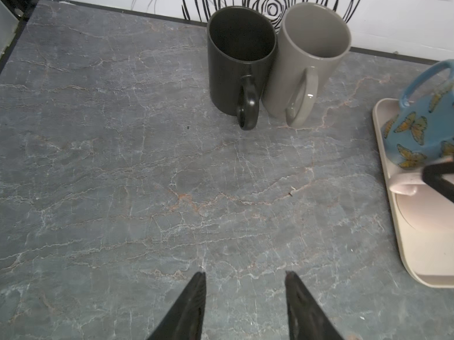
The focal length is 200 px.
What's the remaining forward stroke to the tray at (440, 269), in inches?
5 inches
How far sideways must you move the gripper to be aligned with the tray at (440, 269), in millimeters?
269 millimeters to the right
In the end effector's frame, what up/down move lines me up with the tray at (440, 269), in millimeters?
146 millimeters down
